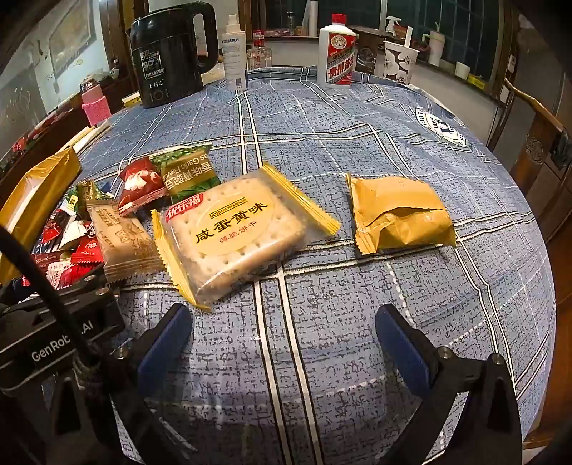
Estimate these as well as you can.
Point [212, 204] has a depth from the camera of 13.3 centimetres.
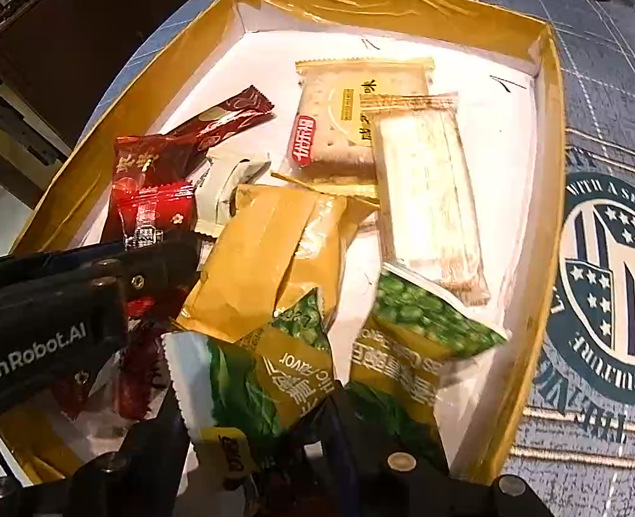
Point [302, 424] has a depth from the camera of 10.5 centimetres.
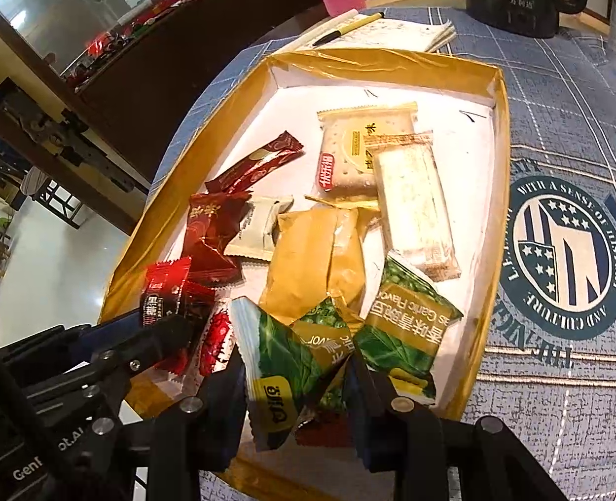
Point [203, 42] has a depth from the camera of 96.6 centimetres.
